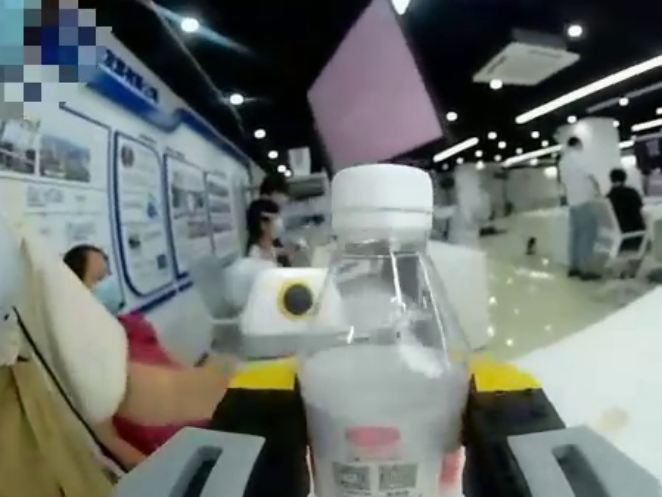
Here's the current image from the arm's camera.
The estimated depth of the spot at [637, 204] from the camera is 165 centimeters.
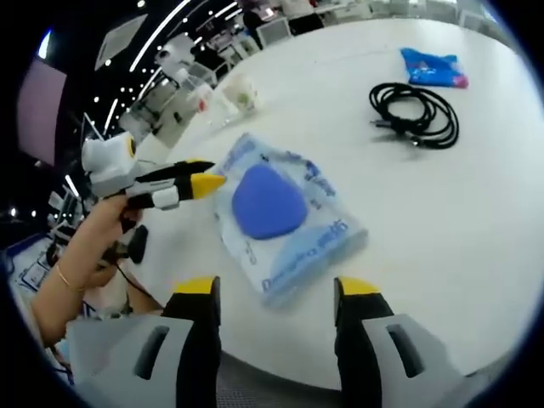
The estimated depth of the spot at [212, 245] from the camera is 22 centimeters.
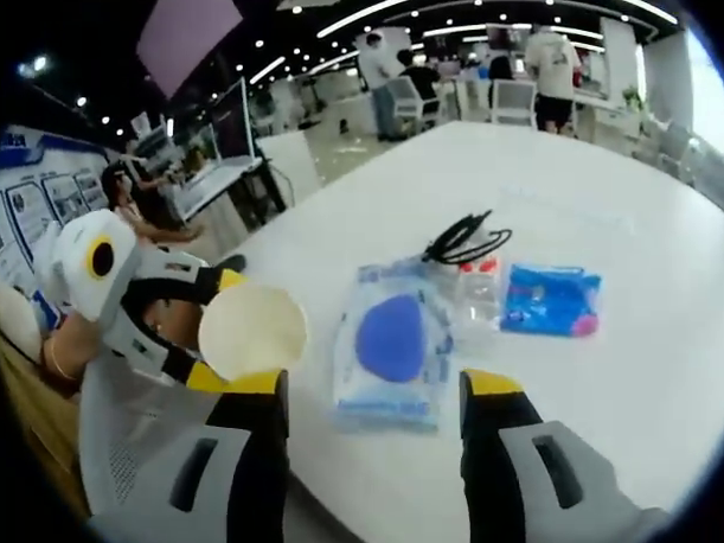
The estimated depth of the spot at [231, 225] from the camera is 163 centimeters.
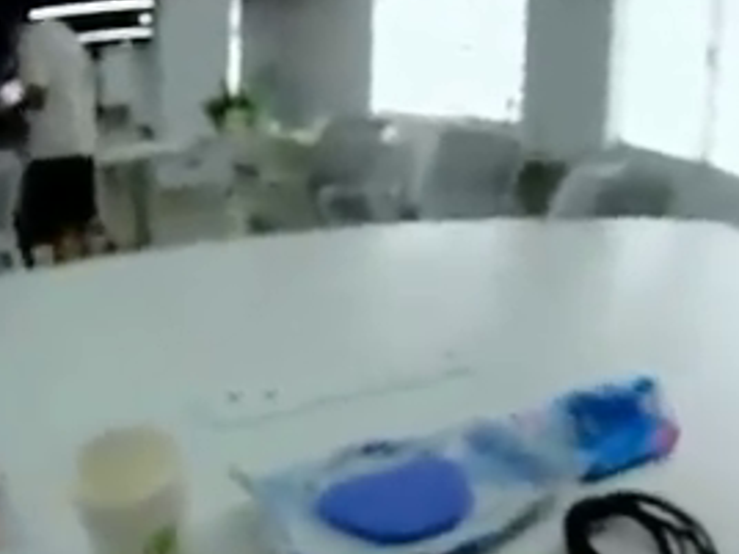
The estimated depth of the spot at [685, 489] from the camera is 40 centimeters.
